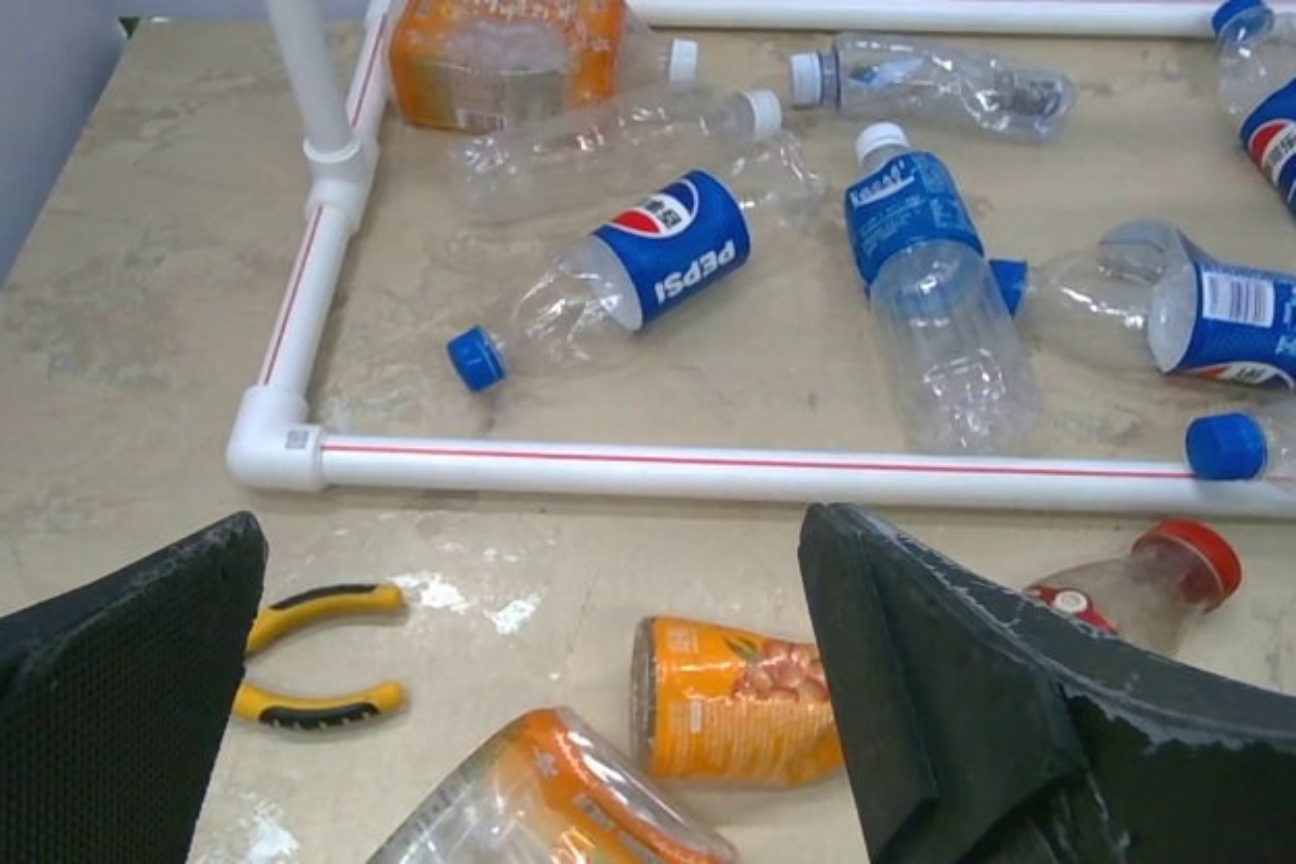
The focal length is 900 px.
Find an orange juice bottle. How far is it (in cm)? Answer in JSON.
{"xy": [524, 44], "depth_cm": 55.3}
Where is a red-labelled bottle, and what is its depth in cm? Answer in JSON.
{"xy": [1135, 595], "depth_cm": 36.9}
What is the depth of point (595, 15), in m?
0.567
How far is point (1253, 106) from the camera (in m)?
0.569
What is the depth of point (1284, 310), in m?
0.435
